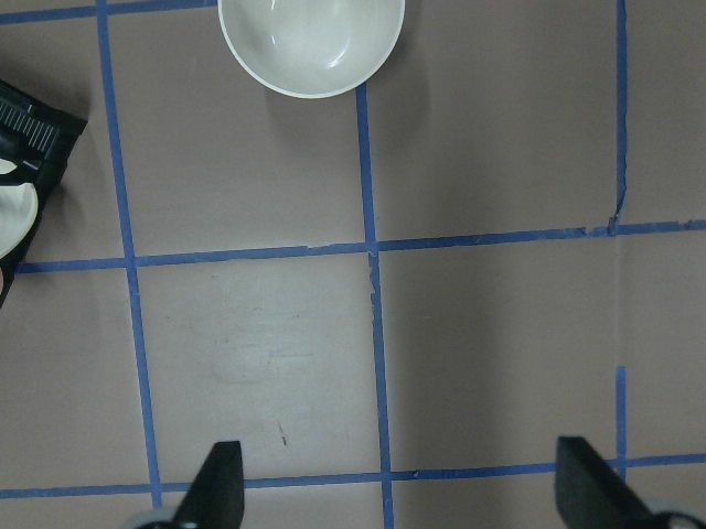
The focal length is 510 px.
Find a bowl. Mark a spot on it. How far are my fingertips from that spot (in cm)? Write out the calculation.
Where the fingertips would meet: pixel (395, 449), depth ≈ 16.0 cm
Bowl: pixel (311, 38), depth ≈ 47.0 cm
Forward = object depth - fingertip depth = 47.0 - 16.0 = 31.0 cm
Right of the fingertips ≈ -5.3 cm
Down from the fingertips ≈ -26.8 cm
Distance = sqrt(forward^2 + right^2 + down^2) = sqrt(31.0^2 + (-5.3)^2 + (-26.8)^2) = 41.3 cm
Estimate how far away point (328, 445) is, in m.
0.524
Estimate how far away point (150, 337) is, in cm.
51.3
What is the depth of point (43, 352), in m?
0.517
